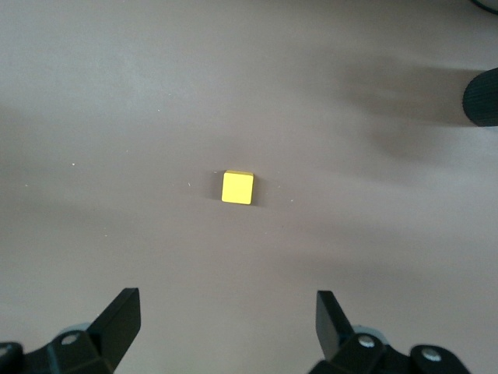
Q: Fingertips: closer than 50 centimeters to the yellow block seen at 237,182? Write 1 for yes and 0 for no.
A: 1
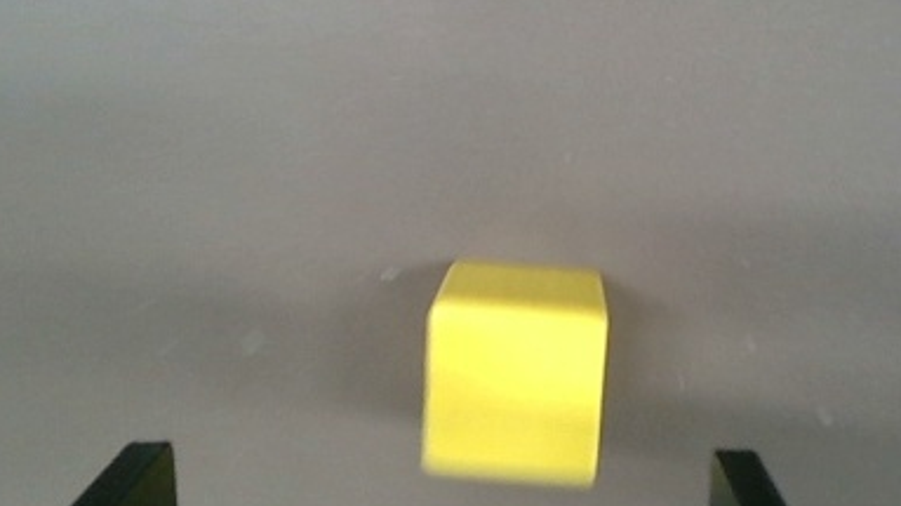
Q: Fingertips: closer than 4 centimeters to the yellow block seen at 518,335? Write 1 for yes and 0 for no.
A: 0
